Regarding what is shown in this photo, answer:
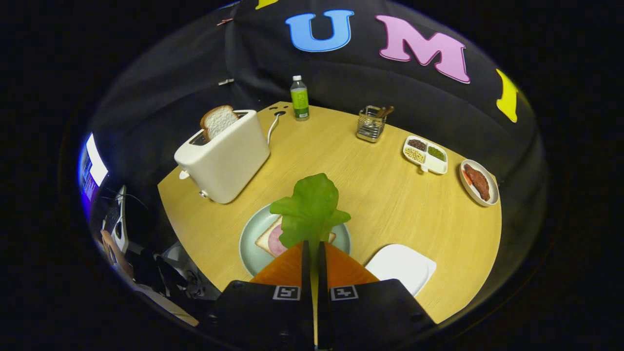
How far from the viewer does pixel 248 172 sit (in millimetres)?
375

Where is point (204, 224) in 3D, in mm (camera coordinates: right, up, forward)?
(-284, -124, 322)

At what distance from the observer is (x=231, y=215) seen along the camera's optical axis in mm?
336

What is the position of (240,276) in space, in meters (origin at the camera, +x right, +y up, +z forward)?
(-0.154, -0.219, 0.240)

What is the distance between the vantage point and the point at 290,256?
0.367ft

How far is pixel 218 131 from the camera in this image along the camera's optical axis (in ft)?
0.883

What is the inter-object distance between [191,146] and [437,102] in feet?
2.518

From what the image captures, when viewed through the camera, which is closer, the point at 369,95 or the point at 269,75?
the point at 369,95

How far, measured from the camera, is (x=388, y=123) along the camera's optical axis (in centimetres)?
60.1

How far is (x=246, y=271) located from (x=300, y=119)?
1.967 feet

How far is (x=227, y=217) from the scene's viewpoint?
332 millimetres

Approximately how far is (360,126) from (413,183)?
25.9cm

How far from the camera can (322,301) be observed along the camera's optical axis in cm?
6.1

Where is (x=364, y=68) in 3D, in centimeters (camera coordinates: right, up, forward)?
(18.8, 50.9, 44.6)

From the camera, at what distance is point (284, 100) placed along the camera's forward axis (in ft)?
2.599

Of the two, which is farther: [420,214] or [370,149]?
[370,149]

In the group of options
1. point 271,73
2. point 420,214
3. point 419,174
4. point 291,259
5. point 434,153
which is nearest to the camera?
point 291,259

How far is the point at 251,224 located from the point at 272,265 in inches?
8.24

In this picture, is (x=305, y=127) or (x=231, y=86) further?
(x=231, y=86)

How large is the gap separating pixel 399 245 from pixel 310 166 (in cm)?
30.8

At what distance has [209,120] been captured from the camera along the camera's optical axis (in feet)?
0.806

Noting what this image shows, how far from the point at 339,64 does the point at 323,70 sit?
8.6cm

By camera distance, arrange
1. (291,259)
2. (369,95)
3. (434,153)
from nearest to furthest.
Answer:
(291,259) < (434,153) < (369,95)
